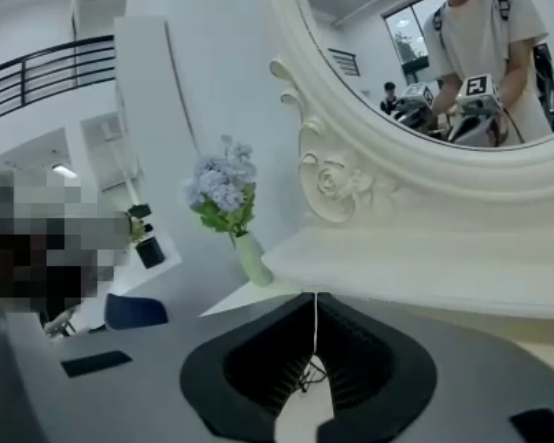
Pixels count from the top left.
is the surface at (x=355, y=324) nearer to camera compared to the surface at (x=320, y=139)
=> Yes
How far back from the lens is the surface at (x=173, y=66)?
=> 77.5 cm
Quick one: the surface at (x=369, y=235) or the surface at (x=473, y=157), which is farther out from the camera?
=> The surface at (x=369, y=235)
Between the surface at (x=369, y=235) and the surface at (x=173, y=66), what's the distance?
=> 106.5 cm
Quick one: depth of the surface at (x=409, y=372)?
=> 4.8 cm
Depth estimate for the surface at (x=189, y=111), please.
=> 81.6 cm
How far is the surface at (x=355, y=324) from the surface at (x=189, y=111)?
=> 98.7 cm
